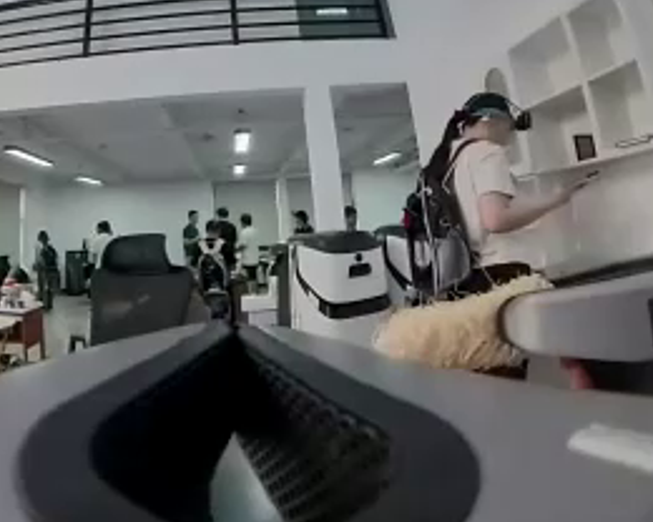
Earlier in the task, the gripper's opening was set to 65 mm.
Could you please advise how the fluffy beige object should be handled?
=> Gently, without crushing its soft fibres.
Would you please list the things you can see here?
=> There are people, a dark office chair, white machines, wall shelves, a fluffy beige duster-like object, ceiling lights and a railing.
Give me the depth of the spot at pixel column 141, row 176. No need to be exact. Don't use digits.
=> five hundred ninety-four centimetres
Is the spot at pixel column 26, row 284 set back farther from the camera than the spot at pixel column 330, row 294? Reply YES or NO.
=> YES
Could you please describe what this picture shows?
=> It shows a large indoor workspace where a person with a headset and a backpack stands by white wall shelves, with other people gathered in the background.
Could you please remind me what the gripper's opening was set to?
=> It was 65 mm.
So how far away from us is the point at column 458, row 330 in this picture? No need to be exact. Don't use digits.
=> nineteen centimetres
